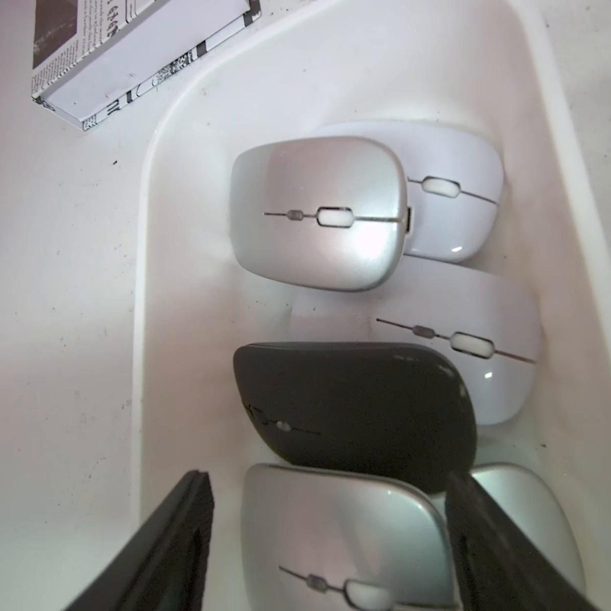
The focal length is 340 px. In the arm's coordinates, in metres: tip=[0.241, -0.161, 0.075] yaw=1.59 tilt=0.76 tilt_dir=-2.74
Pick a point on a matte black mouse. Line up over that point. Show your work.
Matte black mouse: pixel (352, 408)
Going straight down, the gripper lands at: (363, 475)
Error right in the image ~ -0.005 m
Error up in the image ~ 0.020 m
Image right, in the arm's axes = (cos(yaw), sin(yaw)) = (cos(1.59), sin(1.59)) = (-0.019, 1.000)
Image up, in the arm's axes = (-sin(yaw), cos(yaw)) = (-1.000, -0.019)
Move = error right * image right + error up * image up = -0.005 * (-0.019, 1.000) + 0.020 * (-1.000, -0.019) = (-0.020, -0.005) m
Goal = tip + move = (0.241, -0.161) + (-0.020, -0.005) = (0.221, -0.166) m
Distance to move = sqrt((-0.020)**2 + (-0.005)**2) = 0.021 m
Lined up already (within 0.02 m)? 0.021 >= 0.02, so no
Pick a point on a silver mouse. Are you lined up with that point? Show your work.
Silver mouse: pixel (341, 534)
Going straight down, the gripper lands at: (363, 475)
Error right in the image ~ -0.008 m
Error up in the image ~ -0.018 m
Image right, in the arm's axes = (cos(yaw), sin(yaw)) = (cos(1.59), sin(1.59)) = (-0.019, 1.000)
Image up, in the arm's axes = (-sin(yaw), cos(yaw)) = (-1.000, -0.019)
Move = error right * image right + error up * image up = -0.008 * (-0.019, 1.000) + (-0.018) * (-1.000, -0.019) = (0.018, -0.008) m
Goal = tip + move = (0.241, -0.161) + (0.018, -0.008) = (0.259, -0.169) m
Distance to move = sqrt(0.018**2 + (-0.008)**2) = 0.01970 m
Lined up (within 0.02 m)? 0.01970 < 0.02, so yes
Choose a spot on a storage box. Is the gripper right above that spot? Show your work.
Storage box: pixel (145, 318)
Going straight down, the gripper lands at: (363, 475)
Error right in the image ~ -0.086 m
Error up in the image ~ 0.053 m
Image right, in the arm's axes = (cos(yaw), sin(yaw)) = (cos(1.59), sin(1.59)) = (-0.019, 1.000)
Image up, in the arm's axes = (-sin(yaw), cos(yaw)) = (-1.000, -0.019)
Move = error right * image right + error up * image up = -0.086 * (-0.019, 1.000) + 0.053 * (-1.000, -0.019) = (-0.051, -0.087) m
Goal = tip + move = (0.241, -0.161) + (-0.051, -0.087) = (0.190, -0.248) m
Distance to move = sqrt((-0.051)**2 + (-0.087)**2) = 0.101 m
Lined up (within 0.02 m)? 0.101 >= 0.02, so no
